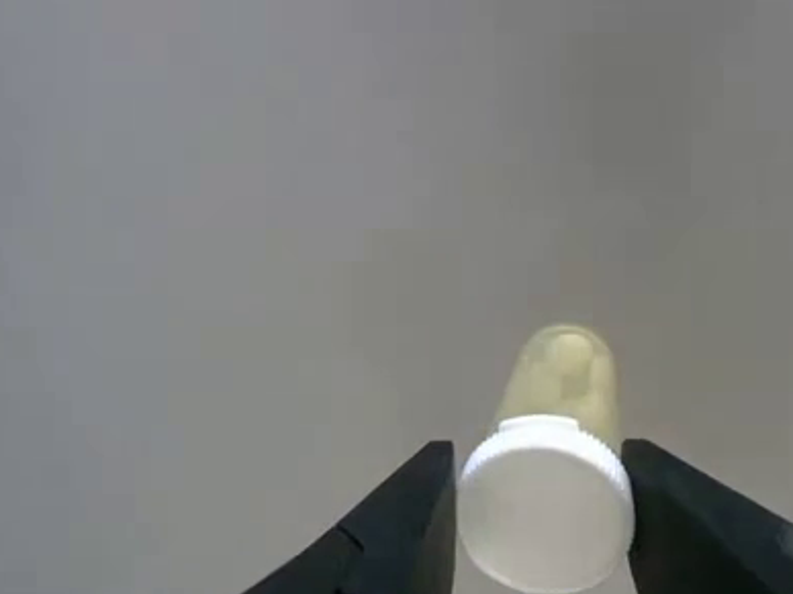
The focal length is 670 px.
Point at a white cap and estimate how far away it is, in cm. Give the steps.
Location: (546, 511)
Opposite edges: (545, 415), (545, 592)
Span in pixels = 592 − 415 = 177 px
Real span ≈ 2.6 cm
Depth = focal length × real span ÷ span in pixels = 670 × 2.6 ÷ 177 = 9.8 cm
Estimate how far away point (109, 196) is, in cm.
20.6
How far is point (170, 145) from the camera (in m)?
0.200
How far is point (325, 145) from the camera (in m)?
0.191
